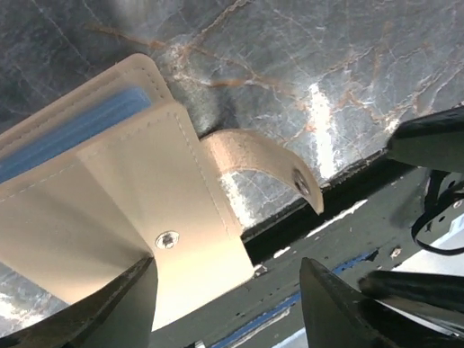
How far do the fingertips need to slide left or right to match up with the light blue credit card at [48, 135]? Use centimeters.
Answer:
It comes to 5.1 centimeters left.
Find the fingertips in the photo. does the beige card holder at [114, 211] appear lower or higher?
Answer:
In the photo, the beige card holder at [114, 211] appears higher than the fingertips.
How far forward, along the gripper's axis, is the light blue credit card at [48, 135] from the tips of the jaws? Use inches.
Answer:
Around 0.3 inches to go.
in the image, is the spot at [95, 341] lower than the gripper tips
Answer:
Yes.
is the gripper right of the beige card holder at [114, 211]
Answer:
Yes.
